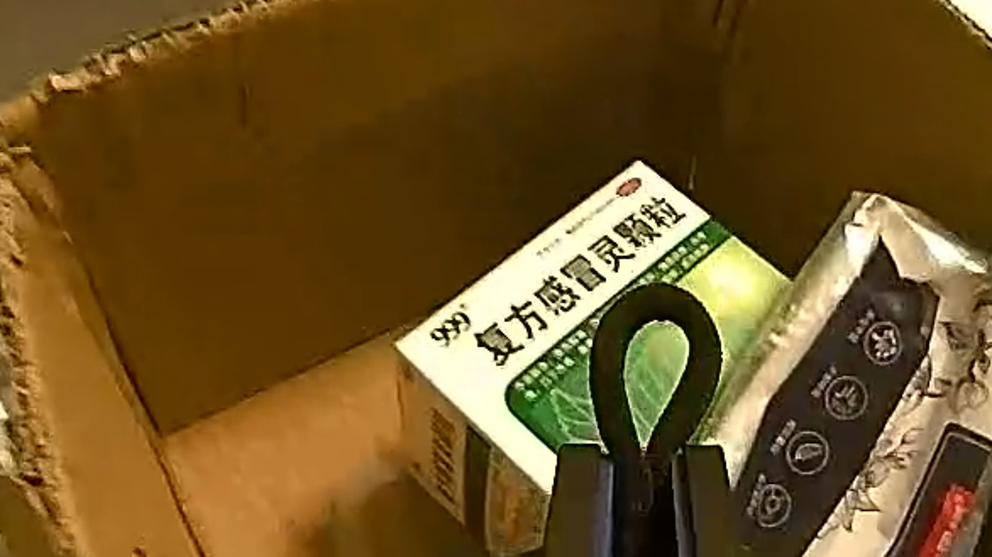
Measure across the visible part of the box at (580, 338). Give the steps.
Actual size ≈ 10.4 cm
Endpoints: (422, 483), (711, 220)
Size in pixels = √((711 - 422)² + (483 - 220)²) = 391 px
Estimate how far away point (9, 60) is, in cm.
128.4
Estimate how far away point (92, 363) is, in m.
0.211
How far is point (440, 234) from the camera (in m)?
0.300
